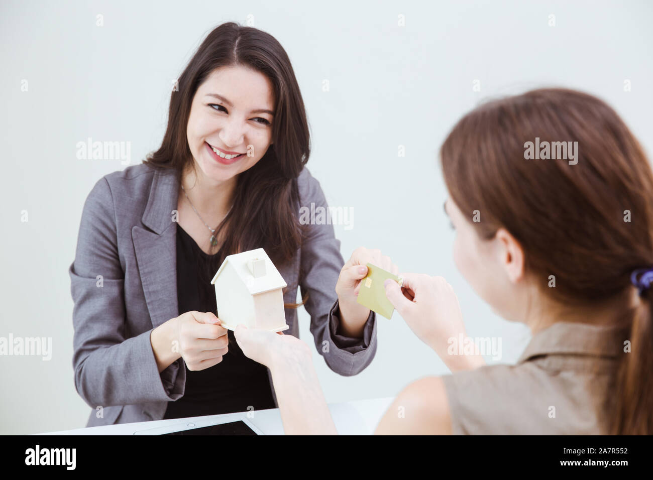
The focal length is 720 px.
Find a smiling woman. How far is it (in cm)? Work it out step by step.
Position in the image: (191, 238)
Edges: (154, 418), (276, 42)
Apparent size = √((276 - 154)² + (418 - 42)²) = 395 px
True size ≈ 57.2 cm
Depth = focal length × true size / apparent size = 720 × 57.2 / 395 = 104.3 cm
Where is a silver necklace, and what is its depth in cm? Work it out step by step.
Position in the image: (211, 230)
Edges: (182, 186), (217, 244)
Apparent size = √((217 - 182)² + (244 - 186)²) = 68 px
True size ≈ 10.3 cm
Depth = focal length × true size / apparent size = 720 × 10.3 / 68 = 109.1 cm
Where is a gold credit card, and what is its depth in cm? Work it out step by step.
Position in the image: (376, 290)
Edges: (374, 265), (378, 314)
Apparent size = √((378 - 374)² + (314 - 265)²) = 49 px
True size ≈ 6.5 cm
Depth = focal length × true size / apparent size = 720 × 6.5 / 49 = 95.5 cm
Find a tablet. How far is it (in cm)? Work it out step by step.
Position in the image: (206, 429)
Edges: (134, 433), (261, 432)
Apparent size = √((261 - 134)² + (433 - 432)²) = 127 px
True size ≈ 16.1 cm
Depth = focal length × true size / apparent size = 720 × 16.1 / 127 = 91.3 cm
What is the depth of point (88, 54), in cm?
126.7
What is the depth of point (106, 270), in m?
1.030
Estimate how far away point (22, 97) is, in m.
1.283
